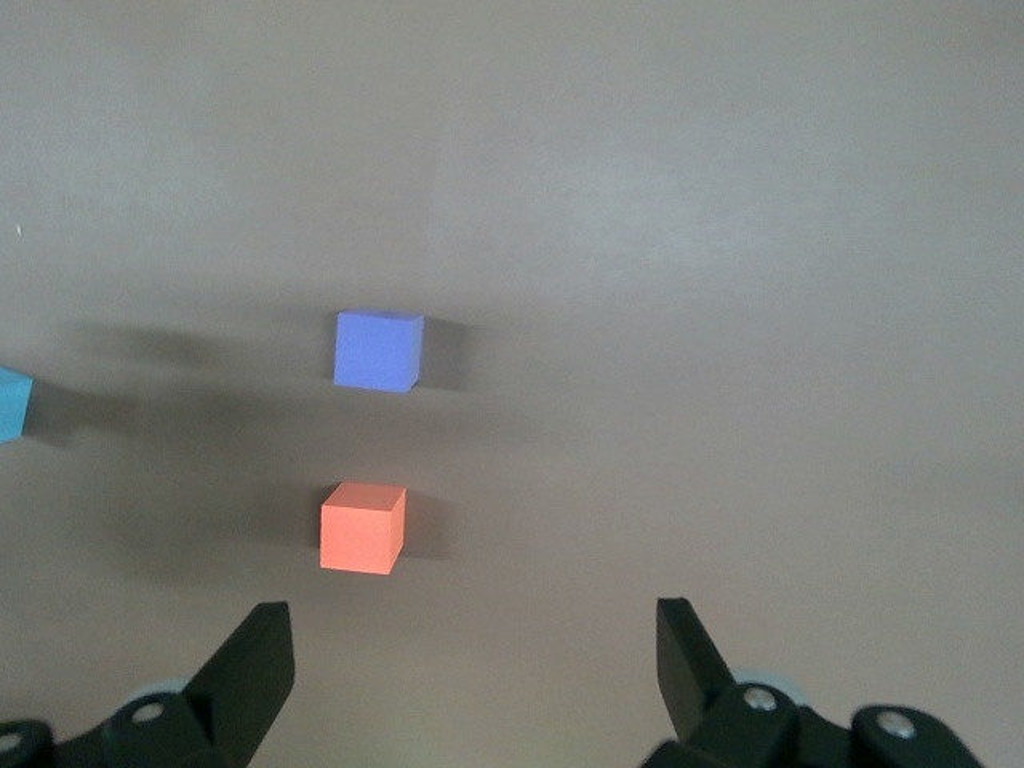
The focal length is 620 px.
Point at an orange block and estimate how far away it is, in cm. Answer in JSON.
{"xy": [364, 525], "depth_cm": 53.9}
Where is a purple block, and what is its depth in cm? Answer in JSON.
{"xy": [380, 351], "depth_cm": 50.3}
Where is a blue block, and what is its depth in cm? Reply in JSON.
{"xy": [13, 402], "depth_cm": 57.0}
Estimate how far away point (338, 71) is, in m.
0.517
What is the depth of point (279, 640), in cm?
14.3
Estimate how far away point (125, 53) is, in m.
0.521
